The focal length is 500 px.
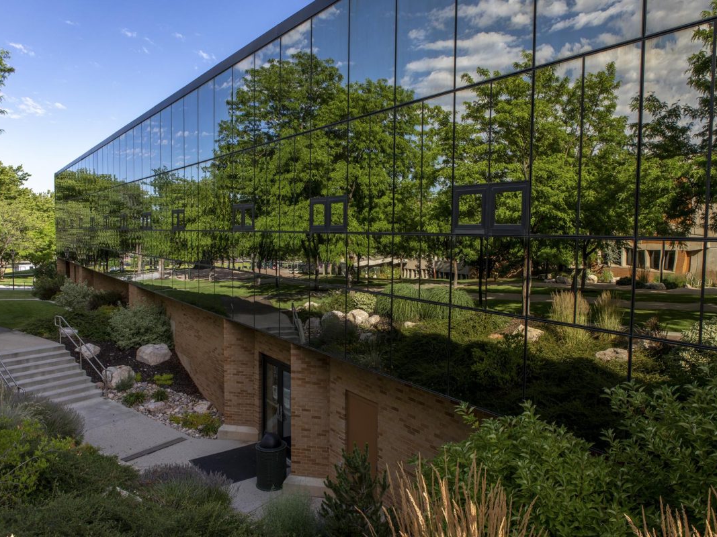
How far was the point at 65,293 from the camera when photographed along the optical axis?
2809 centimetres

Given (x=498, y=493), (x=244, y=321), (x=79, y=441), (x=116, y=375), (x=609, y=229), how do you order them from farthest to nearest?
(x=116, y=375) > (x=244, y=321) > (x=79, y=441) > (x=609, y=229) > (x=498, y=493)

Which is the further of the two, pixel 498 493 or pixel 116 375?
pixel 116 375

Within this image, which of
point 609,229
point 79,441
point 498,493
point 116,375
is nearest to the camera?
point 498,493

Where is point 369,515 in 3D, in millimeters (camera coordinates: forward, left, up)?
(6667, -145, -3292)

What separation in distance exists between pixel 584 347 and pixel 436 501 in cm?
335

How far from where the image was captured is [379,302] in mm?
9293

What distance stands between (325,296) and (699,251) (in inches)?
283

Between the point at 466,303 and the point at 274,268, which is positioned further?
the point at 274,268

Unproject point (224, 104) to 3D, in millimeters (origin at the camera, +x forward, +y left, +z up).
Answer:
(14791, 3960, 4847)

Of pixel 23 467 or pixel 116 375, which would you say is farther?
pixel 116 375

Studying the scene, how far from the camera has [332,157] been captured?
34.2 ft

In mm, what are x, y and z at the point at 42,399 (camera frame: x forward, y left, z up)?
(13911, 8724, -3629)

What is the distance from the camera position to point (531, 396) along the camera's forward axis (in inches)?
256

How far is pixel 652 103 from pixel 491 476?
4242 mm

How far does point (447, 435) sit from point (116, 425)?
11289mm

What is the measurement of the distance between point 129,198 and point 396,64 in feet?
62.3

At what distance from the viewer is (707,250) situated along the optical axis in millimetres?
5046

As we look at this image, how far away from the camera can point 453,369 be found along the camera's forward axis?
7681 millimetres

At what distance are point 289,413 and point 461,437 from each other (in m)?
6.92

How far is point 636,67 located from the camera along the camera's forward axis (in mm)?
5437

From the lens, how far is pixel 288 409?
1390cm

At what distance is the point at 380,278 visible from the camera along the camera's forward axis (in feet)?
30.4
